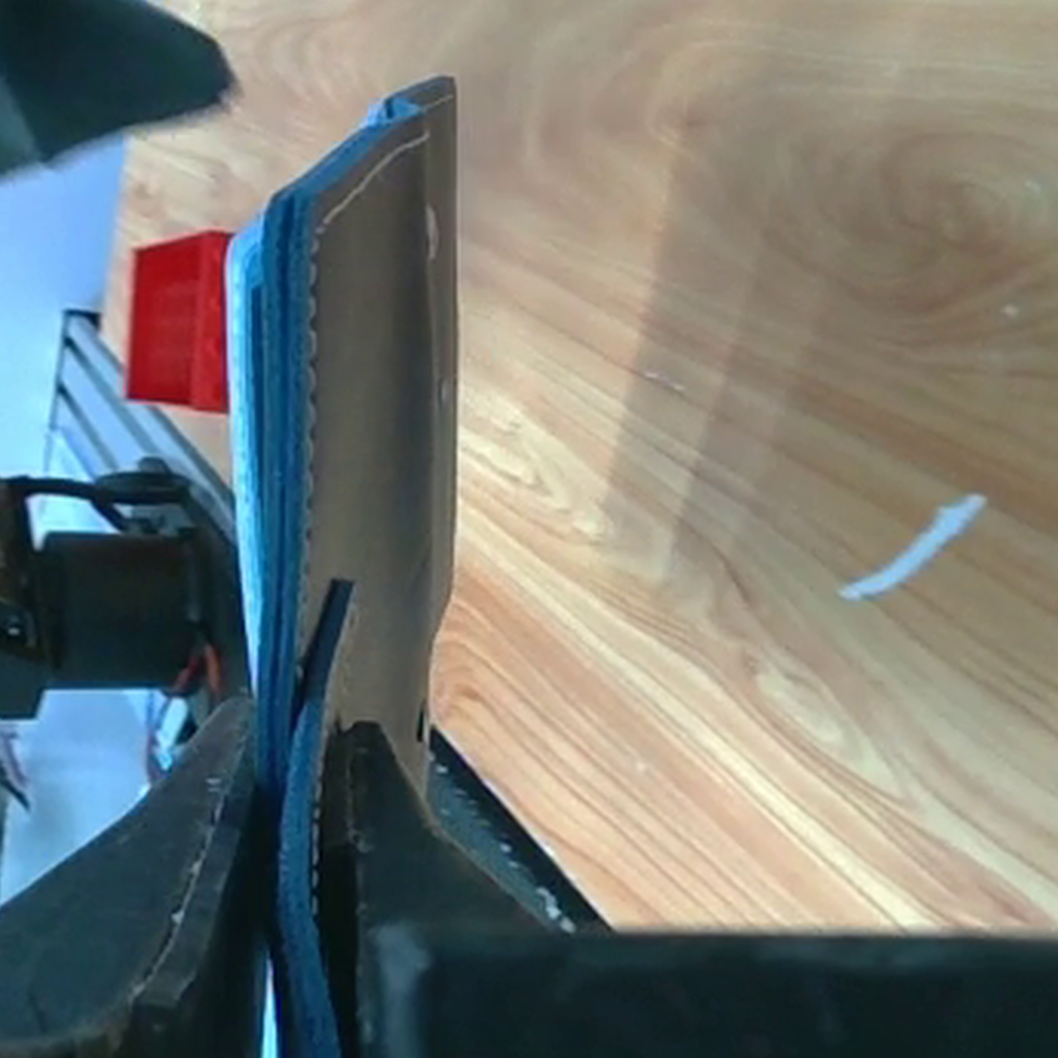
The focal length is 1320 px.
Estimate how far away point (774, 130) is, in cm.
25.8
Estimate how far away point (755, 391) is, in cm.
26.2
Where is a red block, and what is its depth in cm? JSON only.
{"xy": [173, 360], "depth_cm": 52.8}
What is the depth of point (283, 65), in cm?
49.0
